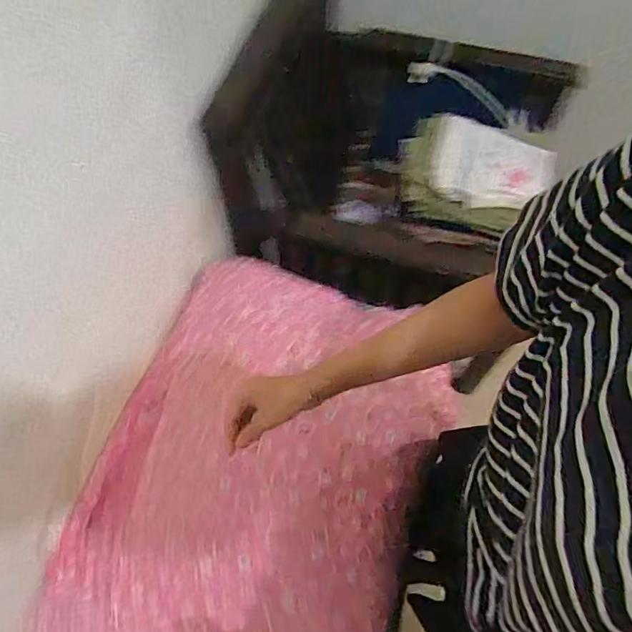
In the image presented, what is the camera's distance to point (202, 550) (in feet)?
2.283

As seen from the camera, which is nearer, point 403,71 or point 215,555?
point 215,555

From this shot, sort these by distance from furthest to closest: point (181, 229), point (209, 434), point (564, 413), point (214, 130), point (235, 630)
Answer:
point (214, 130)
point (181, 229)
point (209, 434)
point (235, 630)
point (564, 413)

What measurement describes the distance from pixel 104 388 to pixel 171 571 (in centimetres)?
32.4

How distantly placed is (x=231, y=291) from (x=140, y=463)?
0.310 meters

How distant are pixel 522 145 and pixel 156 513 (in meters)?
0.861

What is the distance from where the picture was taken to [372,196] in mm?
1242

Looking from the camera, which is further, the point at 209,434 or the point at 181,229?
the point at 181,229

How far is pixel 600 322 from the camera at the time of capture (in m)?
0.319

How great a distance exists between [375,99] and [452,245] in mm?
486

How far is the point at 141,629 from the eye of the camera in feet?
2.158

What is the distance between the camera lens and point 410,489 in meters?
0.780

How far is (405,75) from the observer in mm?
1223

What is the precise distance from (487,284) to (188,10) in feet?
2.005

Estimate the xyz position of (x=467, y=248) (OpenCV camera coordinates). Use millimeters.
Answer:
(282, -126, 970)

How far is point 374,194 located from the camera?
124.0 cm

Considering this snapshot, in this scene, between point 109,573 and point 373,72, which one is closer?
point 109,573

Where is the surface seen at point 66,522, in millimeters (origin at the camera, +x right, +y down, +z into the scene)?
(-362, 300, 753)

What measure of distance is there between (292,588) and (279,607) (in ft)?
0.091

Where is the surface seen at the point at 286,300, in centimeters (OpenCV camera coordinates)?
(-5.0, -2.6, 87.5)

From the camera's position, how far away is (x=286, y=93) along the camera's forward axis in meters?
1.197

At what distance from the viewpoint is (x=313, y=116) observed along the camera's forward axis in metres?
1.251

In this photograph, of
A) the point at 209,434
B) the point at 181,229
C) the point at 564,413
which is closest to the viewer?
the point at 564,413
